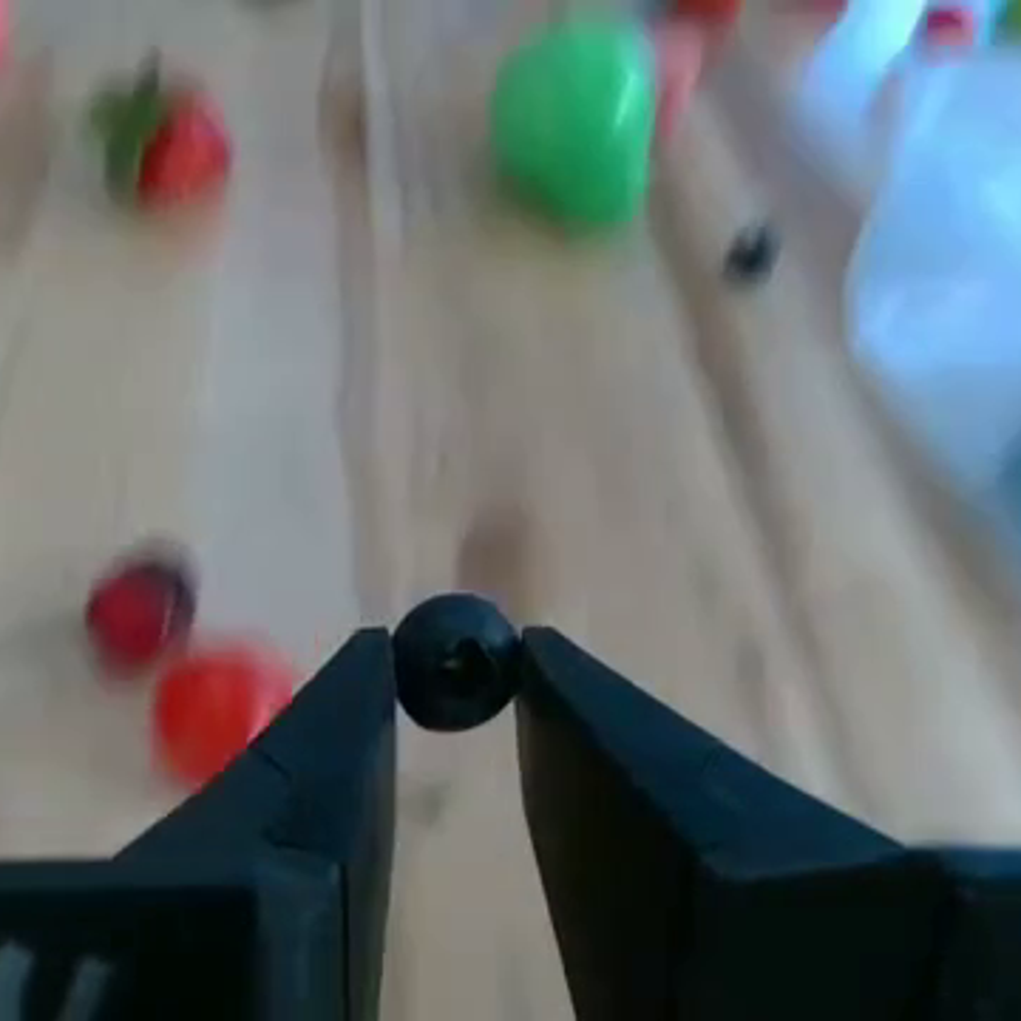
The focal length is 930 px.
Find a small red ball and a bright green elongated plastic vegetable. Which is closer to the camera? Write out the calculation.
Small red ball: pixel (225, 684), depth ≈ 15.6 cm
Bright green elongated plastic vegetable: pixel (577, 80), depth ≈ 25.9 cm
Compare the depths: 15.6 < 25.9
Closer to the camera: small red ball
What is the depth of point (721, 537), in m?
0.219
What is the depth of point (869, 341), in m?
0.270
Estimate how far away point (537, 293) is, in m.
0.263
